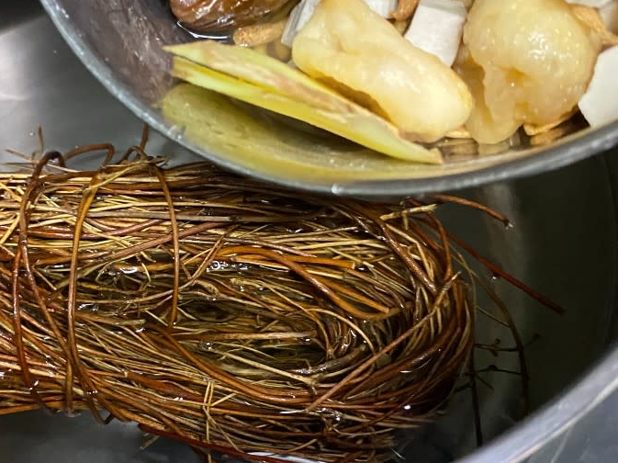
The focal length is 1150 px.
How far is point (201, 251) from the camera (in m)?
0.289
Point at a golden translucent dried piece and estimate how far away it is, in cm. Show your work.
Position in the image: (289, 95)
Edges: (168, 49), (441, 159)
Apparent span = √((441 - 168)² + (159 - 49)²) = 294 px
Physical span ≈ 6.3 cm
Depth = focal length · physical span / apparent span = 1150 · 6.3 / 294 = 24.6 cm
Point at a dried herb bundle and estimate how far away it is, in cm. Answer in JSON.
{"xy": [176, 308], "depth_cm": 28.8}
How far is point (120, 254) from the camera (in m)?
0.287
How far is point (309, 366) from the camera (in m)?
0.296
